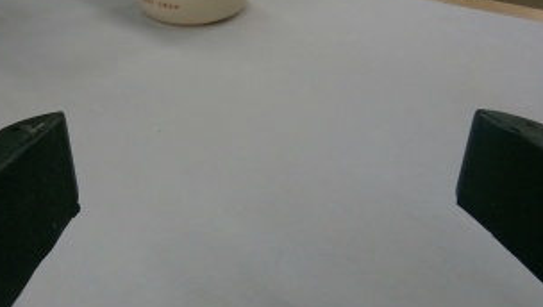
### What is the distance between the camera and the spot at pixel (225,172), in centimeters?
19.4 centimeters.

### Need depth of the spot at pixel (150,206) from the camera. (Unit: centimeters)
17.5 centimeters.

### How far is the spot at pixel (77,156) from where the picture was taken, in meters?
0.197 meters.

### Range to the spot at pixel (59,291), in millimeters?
142 millimeters.

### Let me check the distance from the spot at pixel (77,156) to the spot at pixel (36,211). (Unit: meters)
0.140 meters.

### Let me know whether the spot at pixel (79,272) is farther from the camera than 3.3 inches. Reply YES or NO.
YES.

